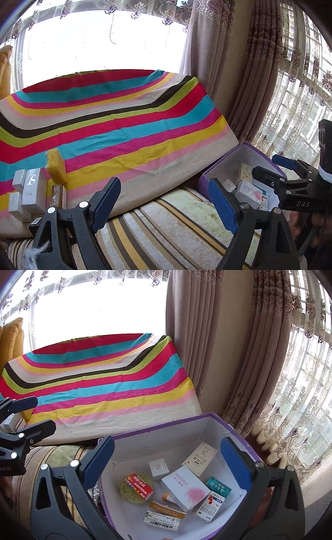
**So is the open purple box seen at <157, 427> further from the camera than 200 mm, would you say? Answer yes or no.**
Yes

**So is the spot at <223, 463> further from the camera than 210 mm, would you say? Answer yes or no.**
Yes

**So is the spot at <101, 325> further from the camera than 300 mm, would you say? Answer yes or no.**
Yes

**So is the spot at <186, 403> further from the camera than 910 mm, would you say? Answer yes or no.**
No

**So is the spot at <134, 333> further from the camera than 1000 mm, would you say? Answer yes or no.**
No

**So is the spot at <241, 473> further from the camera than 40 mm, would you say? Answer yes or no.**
Yes

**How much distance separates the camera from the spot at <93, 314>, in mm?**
Roughly 528 mm

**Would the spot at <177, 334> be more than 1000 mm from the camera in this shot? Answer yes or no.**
No

